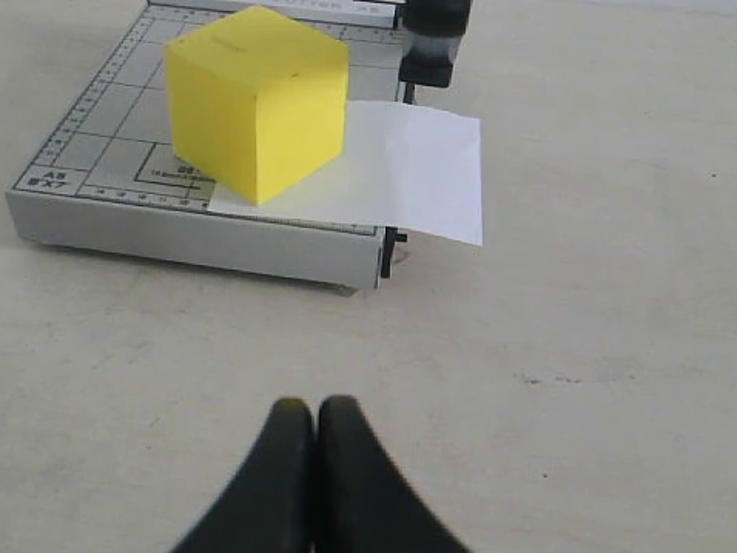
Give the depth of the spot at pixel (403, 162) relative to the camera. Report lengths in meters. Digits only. 0.382
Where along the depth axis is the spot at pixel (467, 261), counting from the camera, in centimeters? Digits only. 39.0
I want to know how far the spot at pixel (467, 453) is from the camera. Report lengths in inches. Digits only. 12.2
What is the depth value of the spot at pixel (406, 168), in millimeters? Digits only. 379
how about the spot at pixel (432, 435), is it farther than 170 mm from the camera Yep
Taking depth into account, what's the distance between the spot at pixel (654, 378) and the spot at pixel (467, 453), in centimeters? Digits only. 9.5
